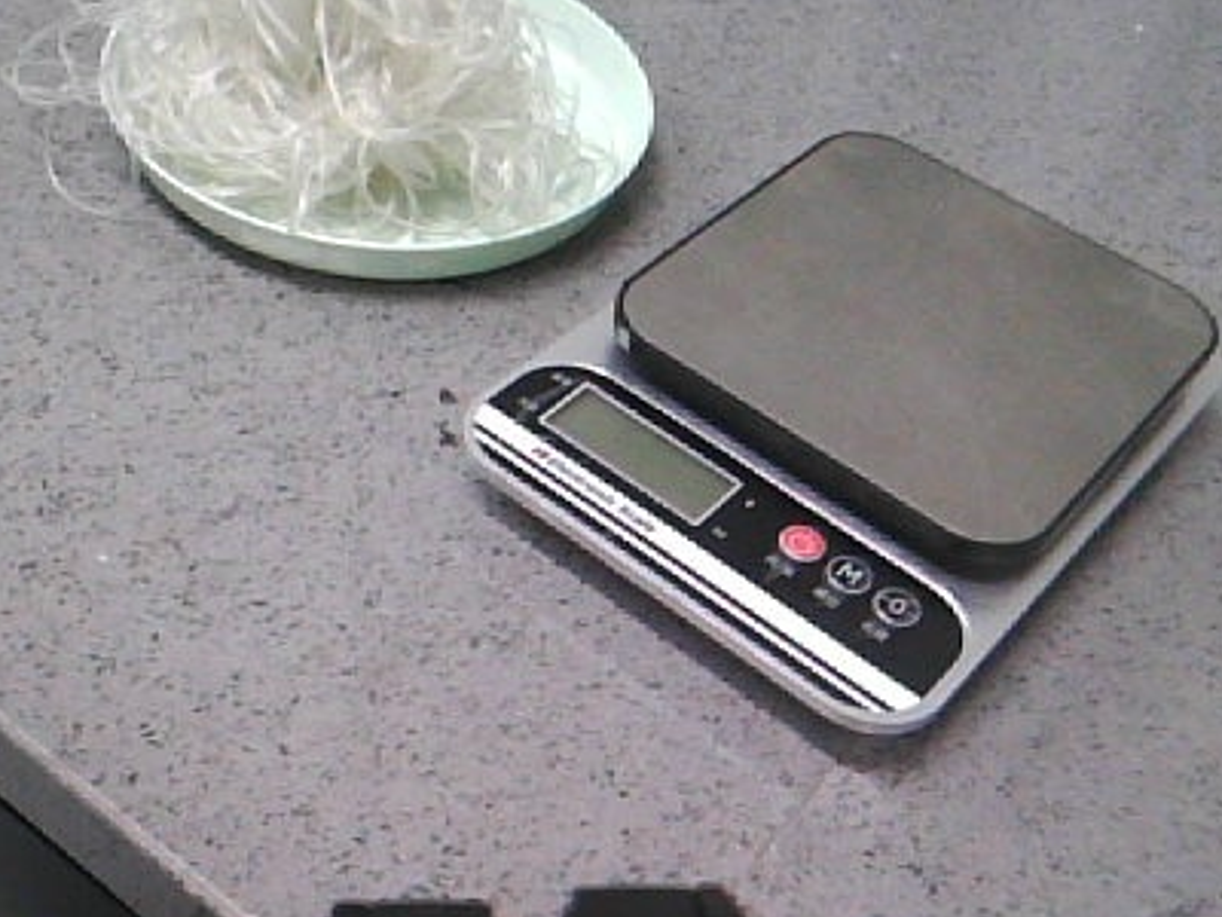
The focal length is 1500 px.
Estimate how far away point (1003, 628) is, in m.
0.378
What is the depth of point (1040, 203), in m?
0.540
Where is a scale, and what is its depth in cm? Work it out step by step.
Position in the image: (856, 417)
Edges: (677, 245), (1056, 573)
Apparent size = √((1056 − 677)² + (573 − 245)²) = 501 px
Physical size ≈ 14.1 cm
Depth = focal length × physical size ÷ apparent size = 1500 × 14.1 ÷ 501 = 42.2 cm
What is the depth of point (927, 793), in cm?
36.9
